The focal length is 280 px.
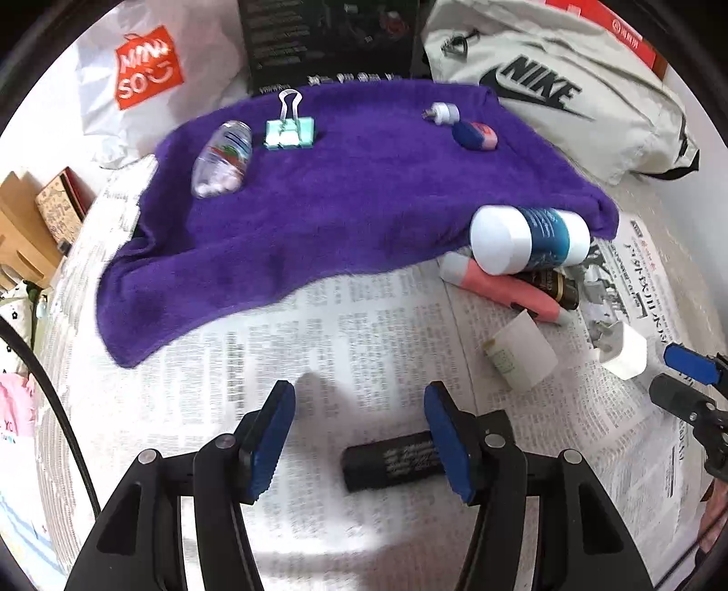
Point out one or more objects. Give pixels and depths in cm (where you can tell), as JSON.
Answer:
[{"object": "clear mint bottle", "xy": [223, 159]}, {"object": "green binder clip", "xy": [290, 132], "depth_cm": 19.5}, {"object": "newspaper", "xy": [318, 346], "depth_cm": 13.8}]

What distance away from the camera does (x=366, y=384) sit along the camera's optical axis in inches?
5.09

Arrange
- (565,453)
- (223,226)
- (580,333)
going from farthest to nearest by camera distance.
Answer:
1. (223,226)
2. (580,333)
3. (565,453)

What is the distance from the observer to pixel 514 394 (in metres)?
0.124

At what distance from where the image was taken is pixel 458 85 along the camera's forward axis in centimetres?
21.6

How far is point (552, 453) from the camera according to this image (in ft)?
0.351

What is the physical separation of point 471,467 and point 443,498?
5.5cm

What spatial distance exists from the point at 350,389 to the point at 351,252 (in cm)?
6.6

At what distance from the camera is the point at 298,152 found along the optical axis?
0.198m

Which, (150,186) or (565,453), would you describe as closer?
(565,453)

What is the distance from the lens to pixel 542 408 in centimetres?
11.9

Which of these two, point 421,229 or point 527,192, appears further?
point 527,192

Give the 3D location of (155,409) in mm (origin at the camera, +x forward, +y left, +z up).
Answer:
(119, 114, -52)

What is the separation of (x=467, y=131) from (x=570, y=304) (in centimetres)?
16.8

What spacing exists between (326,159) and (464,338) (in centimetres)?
16.6

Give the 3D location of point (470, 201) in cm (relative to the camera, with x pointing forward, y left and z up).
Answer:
(12.8, -5.7, 5.9)

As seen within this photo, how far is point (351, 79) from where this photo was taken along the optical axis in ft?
0.869

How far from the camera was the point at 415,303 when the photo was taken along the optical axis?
0.482 ft
